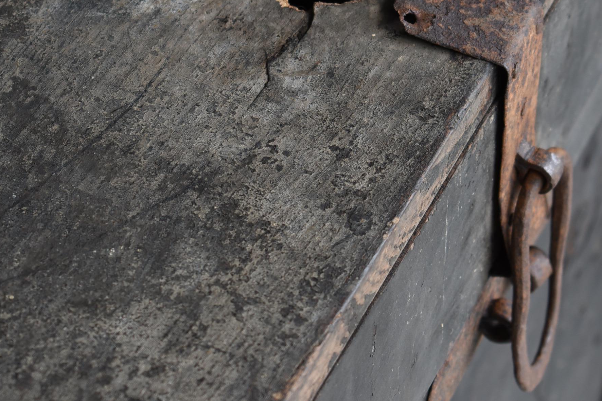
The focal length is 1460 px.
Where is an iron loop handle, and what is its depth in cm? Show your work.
Position in the image: (523, 268)
Edges: (525, 390), (551, 148)
Size in the image = √((551 − 525)² + (390 − 148)²) = 243 px
Actual size ≈ 5.6 cm
Depth = focal length × actual size ÷ size in the image = 1460 × 5.6 ÷ 243 = 33.6 cm
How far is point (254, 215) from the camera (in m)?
0.29
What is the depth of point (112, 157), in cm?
29.3
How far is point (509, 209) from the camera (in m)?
0.33
